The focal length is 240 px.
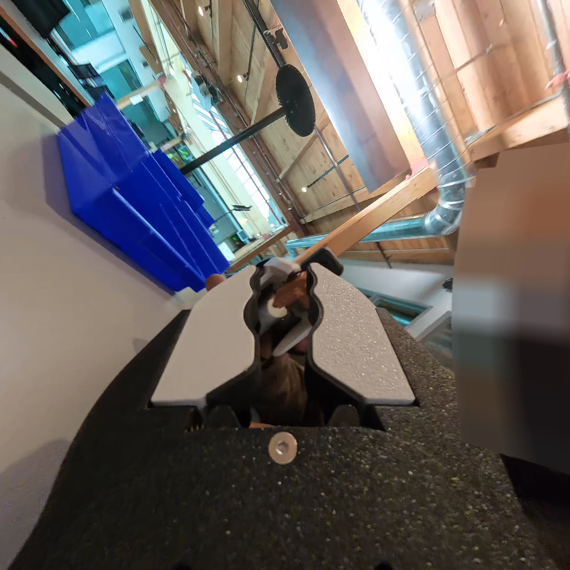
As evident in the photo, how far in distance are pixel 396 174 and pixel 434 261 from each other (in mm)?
1615

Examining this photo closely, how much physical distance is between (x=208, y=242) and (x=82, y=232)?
230mm

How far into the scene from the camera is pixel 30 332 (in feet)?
0.412

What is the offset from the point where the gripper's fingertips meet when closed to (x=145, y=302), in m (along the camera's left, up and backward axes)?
(0.159, -0.029, -0.129)

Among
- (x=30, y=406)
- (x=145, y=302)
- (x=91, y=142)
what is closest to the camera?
(x=30, y=406)

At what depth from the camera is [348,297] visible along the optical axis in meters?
0.100

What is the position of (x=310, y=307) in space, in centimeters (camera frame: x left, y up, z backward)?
(-1.1, -1.0, -10.6)

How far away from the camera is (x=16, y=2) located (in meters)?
1.847

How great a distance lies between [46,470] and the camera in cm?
9.4

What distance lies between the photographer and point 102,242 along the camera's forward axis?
28.0cm

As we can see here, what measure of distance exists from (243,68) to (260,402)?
245.49 inches

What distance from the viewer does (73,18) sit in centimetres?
445.0

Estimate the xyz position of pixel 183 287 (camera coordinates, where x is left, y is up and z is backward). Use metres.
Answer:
(0.169, -0.004, -0.398)

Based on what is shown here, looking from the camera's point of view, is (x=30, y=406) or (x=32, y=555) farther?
(x=30, y=406)

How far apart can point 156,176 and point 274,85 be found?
198.13 inches

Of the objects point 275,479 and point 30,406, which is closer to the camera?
point 275,479

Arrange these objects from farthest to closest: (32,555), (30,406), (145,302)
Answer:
1. (145,302)
2. (30,406)
3. (32,555)

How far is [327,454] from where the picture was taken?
0.049 m

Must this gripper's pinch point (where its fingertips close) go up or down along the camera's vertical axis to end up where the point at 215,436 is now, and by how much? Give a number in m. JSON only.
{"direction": "down", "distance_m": 0.042}

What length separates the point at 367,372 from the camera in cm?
7.0

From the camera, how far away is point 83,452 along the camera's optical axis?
52 mm

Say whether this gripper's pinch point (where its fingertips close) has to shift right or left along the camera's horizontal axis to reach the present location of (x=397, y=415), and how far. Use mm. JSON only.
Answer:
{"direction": "right", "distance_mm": 29}

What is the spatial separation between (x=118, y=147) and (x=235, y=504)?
36.5 cm

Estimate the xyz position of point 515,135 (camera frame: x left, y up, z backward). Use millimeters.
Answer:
(-1623, 1054, -1686)

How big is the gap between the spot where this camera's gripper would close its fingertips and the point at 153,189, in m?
0.518

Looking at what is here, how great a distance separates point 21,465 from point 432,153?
7.626ft

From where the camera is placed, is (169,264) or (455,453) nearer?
(455,453)
